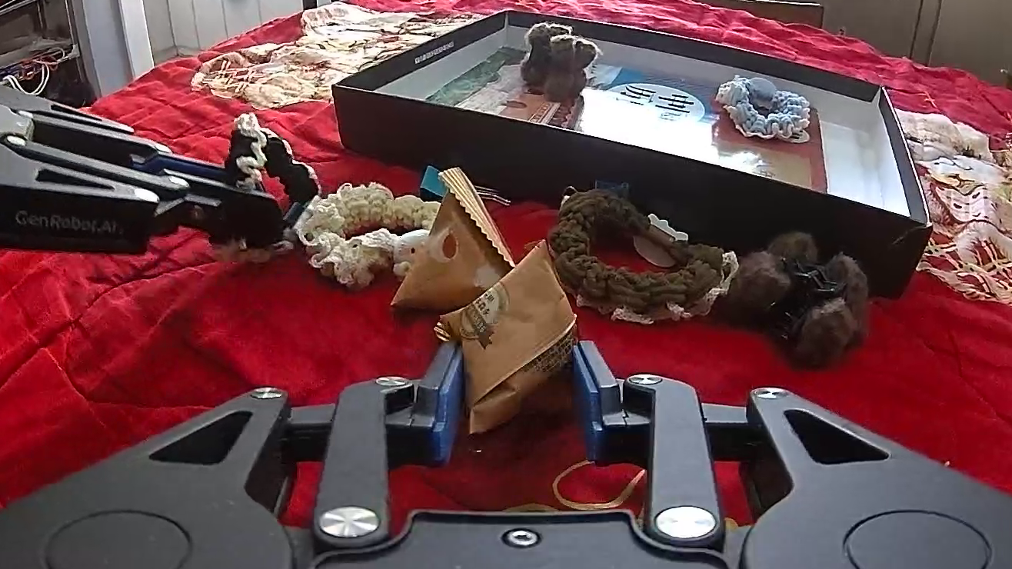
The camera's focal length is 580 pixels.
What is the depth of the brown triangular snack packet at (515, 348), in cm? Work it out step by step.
Real size: about 2.7 cm
Edges: (477, 297), (542, 383)
Size in the image = sqrt((542 - 477)^2 + (383 - 297)^2) = 108 px
Depth = focal length * real size / size in the image = 580 * 2.7 / 108 = 14.5 cm
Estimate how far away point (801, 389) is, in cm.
18.2
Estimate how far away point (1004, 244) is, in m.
0.25
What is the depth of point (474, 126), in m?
0.28
